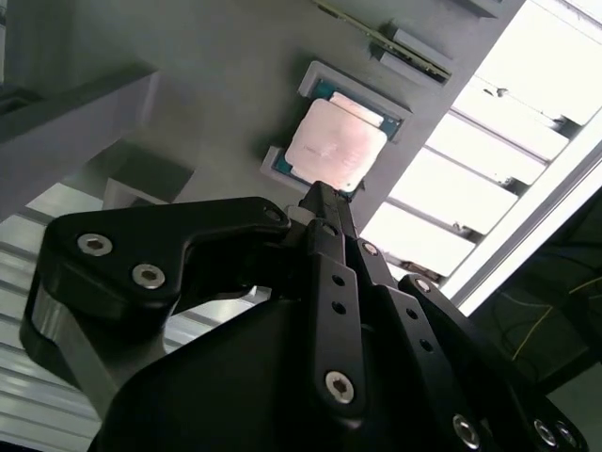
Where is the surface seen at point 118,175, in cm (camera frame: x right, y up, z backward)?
(-9.2, 2.4, -18.7)

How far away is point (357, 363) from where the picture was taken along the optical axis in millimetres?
70

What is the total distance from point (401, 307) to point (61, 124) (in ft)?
0.407

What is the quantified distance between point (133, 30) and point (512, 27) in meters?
0.185

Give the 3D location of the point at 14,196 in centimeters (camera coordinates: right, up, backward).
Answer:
(-8.6, 0.8, -11.1)

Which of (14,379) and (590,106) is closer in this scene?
(590,106)

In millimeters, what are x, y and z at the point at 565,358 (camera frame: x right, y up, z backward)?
(1075, -541, -1486)

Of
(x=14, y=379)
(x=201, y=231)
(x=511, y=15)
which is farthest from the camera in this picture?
(x=14, y=379)

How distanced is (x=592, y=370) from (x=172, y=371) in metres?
1.901

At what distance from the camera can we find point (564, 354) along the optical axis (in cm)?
147.1

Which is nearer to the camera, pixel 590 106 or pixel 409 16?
pixel 409 16

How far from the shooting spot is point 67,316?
0.070m

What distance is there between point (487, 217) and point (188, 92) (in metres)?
0.192

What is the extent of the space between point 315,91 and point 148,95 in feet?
0.290

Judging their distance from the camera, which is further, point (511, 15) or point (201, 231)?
point (511, 15)

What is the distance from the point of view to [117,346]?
68 mm

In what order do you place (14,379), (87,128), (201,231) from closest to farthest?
(201,231), (87,128), (14,379)

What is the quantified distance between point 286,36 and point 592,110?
166 mm

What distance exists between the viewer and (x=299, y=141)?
19.2 centimetres

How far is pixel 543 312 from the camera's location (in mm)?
1355

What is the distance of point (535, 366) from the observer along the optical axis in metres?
1.534

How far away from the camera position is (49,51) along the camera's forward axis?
190 mm

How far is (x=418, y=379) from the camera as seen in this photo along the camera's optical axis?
0.073 meters
